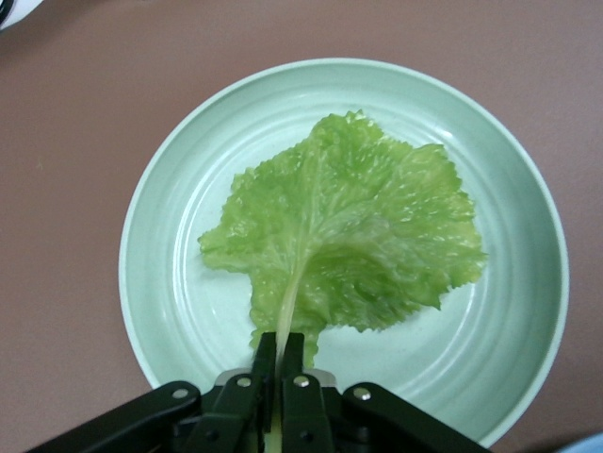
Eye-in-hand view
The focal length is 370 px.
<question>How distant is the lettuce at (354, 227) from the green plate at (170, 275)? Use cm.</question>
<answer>~9.0 centimeters.</answer>
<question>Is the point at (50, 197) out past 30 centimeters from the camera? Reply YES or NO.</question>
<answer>NO.</answer>
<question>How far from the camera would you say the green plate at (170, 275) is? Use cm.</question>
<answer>~17.5 centimeters.</answer>
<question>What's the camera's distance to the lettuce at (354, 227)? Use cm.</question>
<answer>~16.4 centimeters.</answer>
